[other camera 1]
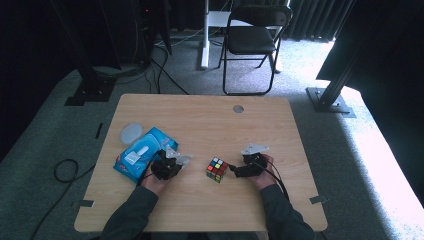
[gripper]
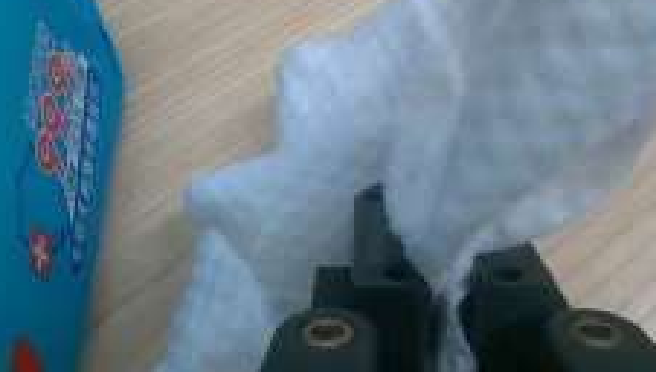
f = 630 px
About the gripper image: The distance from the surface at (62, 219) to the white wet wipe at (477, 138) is 7 centimetres.
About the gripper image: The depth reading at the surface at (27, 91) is 9 centimetres.
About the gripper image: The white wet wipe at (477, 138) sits 8 centimetres from the camera.
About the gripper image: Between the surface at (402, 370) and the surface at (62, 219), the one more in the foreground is the surface at (402, 370).
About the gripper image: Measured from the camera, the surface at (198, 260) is 10 centimetres away.
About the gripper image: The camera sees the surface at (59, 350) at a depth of 10 centimetres.
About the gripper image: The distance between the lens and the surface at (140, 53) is 14 centimetres.
